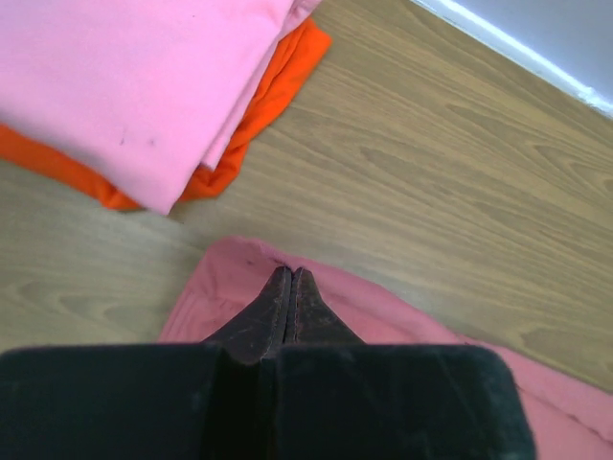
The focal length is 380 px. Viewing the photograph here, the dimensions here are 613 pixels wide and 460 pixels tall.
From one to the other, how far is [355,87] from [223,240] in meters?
0.158

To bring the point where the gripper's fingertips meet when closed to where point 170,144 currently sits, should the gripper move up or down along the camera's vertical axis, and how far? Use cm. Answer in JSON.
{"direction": "up", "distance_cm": 6.4}

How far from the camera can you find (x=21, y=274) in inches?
9.00

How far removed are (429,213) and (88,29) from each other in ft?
0.850

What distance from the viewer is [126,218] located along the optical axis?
0.246m

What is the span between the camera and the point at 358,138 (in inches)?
11.60

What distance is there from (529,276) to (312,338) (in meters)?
0.324

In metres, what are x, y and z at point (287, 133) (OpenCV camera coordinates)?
(-0.016, -0.076, 0.279)

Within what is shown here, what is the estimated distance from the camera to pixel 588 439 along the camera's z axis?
345 millimetres

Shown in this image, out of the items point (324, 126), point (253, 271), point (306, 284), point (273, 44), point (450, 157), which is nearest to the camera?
point (306, 284)

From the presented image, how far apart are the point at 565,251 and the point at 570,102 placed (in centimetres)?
14.5

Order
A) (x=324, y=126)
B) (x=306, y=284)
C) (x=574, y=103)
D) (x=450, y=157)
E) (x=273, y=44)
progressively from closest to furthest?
(x=306, y=284) < (x=273, y=44) < (x=324, y=126) < (x=450, y=157) < (x=574, y=103)

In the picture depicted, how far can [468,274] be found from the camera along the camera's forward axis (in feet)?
1.042

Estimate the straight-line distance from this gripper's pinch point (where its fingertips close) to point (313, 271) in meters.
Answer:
0.119

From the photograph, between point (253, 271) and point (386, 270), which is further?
point (386, 270)

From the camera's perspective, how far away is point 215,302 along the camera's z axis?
256mm

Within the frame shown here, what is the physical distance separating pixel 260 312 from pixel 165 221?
18.0 centimetres

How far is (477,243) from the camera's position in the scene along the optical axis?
321 millimetres

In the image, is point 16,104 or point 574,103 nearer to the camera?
point 16,104

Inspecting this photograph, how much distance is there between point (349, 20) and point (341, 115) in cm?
7.9

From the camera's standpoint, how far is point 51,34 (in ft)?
0.603

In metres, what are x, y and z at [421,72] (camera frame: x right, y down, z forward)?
(0.095, -0.137, 0.313)

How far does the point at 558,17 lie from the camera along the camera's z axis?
314 millimetres

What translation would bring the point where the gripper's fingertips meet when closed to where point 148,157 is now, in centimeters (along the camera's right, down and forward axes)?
(-7.6, -5.6, 4.2)

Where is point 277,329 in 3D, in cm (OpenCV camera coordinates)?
(-0.7, 2.2, 8.7)

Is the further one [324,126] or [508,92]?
[508,92]

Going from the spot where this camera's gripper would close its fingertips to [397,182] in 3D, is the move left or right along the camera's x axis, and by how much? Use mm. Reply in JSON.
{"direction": "right", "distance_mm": 77}
